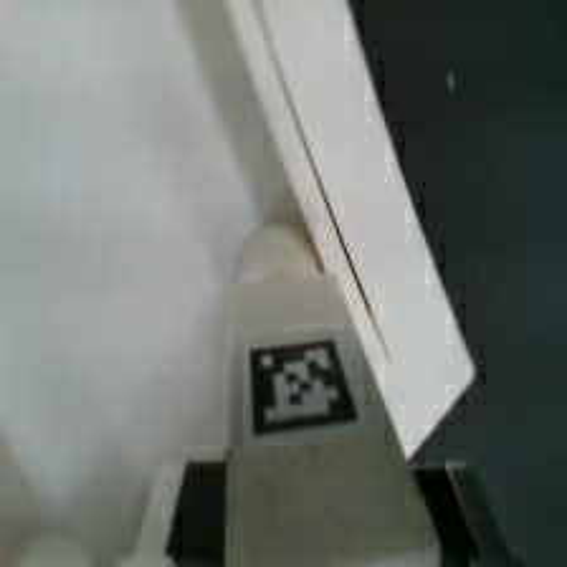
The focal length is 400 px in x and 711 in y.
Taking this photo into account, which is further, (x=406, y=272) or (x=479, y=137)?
(x=479, y=137)

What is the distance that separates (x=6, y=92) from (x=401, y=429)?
0.472ft

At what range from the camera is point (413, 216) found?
0.119 meters

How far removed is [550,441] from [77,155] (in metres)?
0.193

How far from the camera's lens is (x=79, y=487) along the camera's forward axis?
15.5 centimetres

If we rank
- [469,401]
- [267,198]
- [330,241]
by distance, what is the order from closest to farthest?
[330,241] < [267,198] < [469,401]

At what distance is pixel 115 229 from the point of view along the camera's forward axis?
0.462 ft

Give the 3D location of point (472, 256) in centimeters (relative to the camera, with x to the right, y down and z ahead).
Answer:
(7.0, -0.5, 15.2)

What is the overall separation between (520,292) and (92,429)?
16.7 centimetres

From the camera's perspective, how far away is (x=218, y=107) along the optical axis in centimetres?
13.6

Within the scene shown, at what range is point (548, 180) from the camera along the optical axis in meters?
0.150

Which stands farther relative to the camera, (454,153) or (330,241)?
(454,153)

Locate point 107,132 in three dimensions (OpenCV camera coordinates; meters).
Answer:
(-0.061, -0.028, 0.136)

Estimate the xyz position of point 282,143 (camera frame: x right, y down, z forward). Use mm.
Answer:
(-2, -22, 113)

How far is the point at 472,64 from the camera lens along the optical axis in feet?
0.464

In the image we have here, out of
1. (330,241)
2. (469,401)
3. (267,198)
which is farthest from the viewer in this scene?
(469,401)

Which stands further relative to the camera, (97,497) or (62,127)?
(97,497)

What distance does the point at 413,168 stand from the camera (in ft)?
0.478

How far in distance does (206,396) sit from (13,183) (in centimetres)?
7.8

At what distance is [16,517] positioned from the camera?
0.156 metres

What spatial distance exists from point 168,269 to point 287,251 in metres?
0.046

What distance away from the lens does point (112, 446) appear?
0.153 m

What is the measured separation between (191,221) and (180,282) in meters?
0.013
